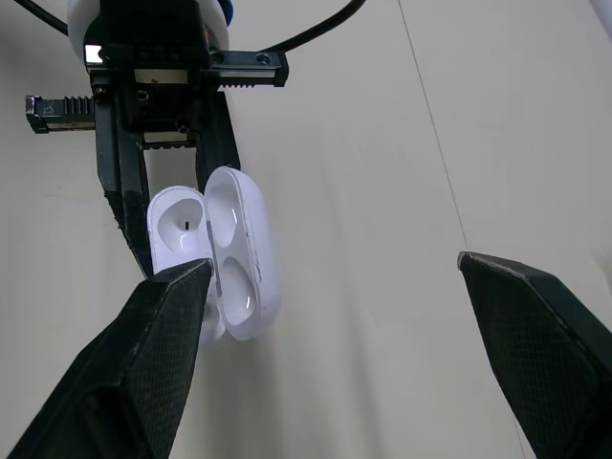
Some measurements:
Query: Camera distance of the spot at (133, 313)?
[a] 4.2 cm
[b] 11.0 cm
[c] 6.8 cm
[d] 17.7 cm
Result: c
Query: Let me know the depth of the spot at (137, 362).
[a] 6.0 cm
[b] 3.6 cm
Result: a
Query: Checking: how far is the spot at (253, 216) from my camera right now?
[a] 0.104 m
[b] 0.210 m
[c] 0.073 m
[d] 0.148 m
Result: a
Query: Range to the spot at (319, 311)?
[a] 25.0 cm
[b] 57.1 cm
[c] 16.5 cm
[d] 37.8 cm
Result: a
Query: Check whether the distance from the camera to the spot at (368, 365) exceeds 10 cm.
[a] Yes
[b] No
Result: a
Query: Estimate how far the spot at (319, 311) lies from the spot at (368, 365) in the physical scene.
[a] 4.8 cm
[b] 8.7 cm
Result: a
